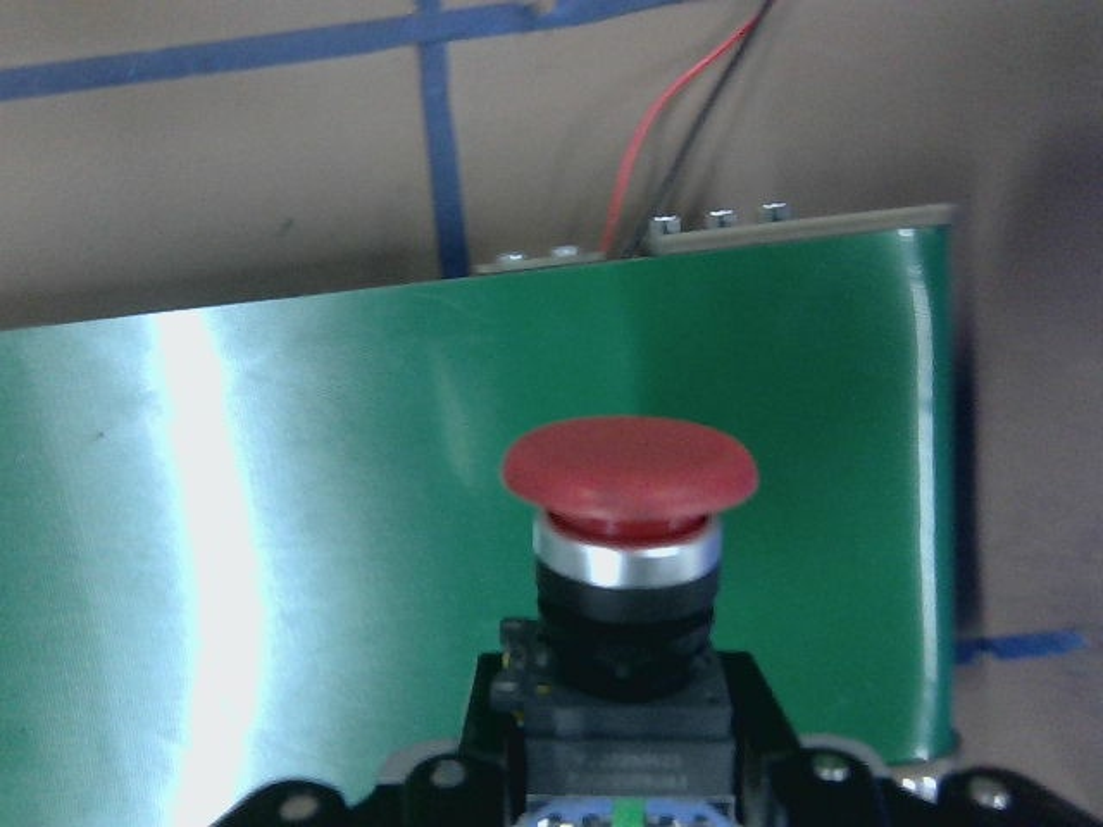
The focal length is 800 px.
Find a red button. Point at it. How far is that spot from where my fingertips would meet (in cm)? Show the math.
Where the fingertips would meet: at (613, 702), depth ≈ 16.0 cm
Red button: at (614, 478), depth ≈ 12.8 cm
Forward = object depth - fingertip depth = 12.8 - 16.0 = -3.2 cm
Right of the fingertips ≈ -0.2 cm
Down from the fingertips ≈ -4.7 cm
Distance = √(forward² + right² + down²) = √((-3.2)² + (-0.2)² + (-4.7)²) = 5.7 cm
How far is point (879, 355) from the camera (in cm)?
21.3
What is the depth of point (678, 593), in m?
0.128
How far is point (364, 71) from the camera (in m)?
0.267
